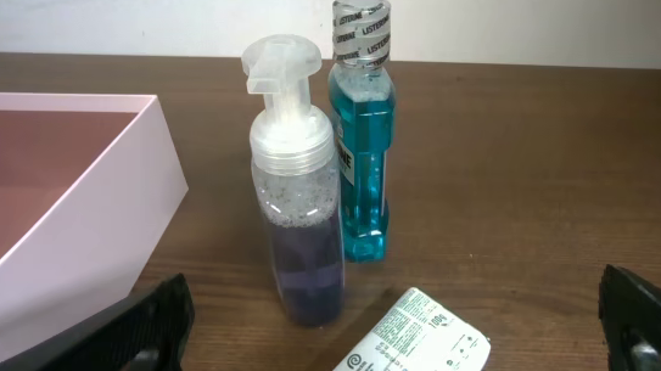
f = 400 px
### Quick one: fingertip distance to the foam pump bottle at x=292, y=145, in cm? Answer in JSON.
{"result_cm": 10.3}

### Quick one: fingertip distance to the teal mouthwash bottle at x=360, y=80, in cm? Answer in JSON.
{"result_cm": 14.1}

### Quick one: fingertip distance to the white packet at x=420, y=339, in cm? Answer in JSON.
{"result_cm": 13.1}

